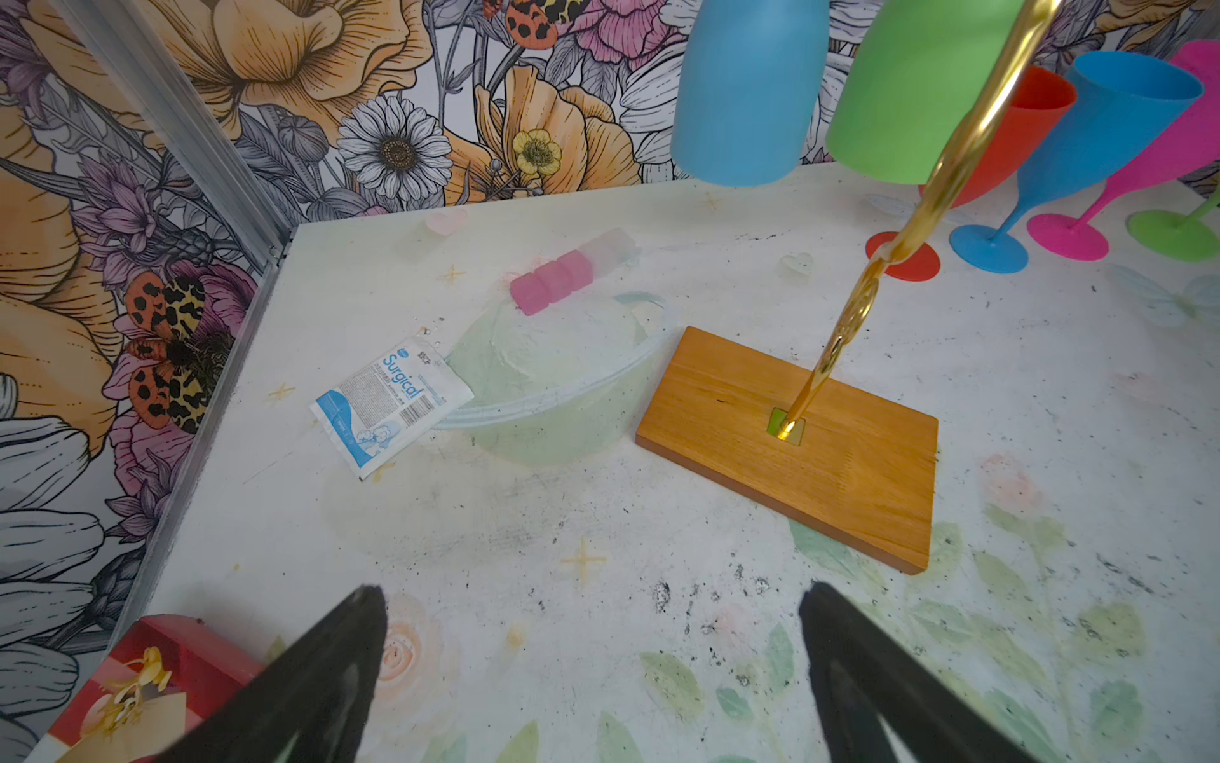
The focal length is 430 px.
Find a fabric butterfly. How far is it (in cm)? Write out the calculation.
Position in the image: (171, 388)
Endpoints: (177, 277), (182, 430)
Size in the image = sqrt((182 - 177)^2 + (430 - 277)^2) = 153 px
True size: about 14.4 cm
Depth = focal length * true size / size in the image = 430 * 14.4 / 153 = 40.5 cm
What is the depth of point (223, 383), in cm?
46.0
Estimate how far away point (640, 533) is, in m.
0.323
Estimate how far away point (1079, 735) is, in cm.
25.2
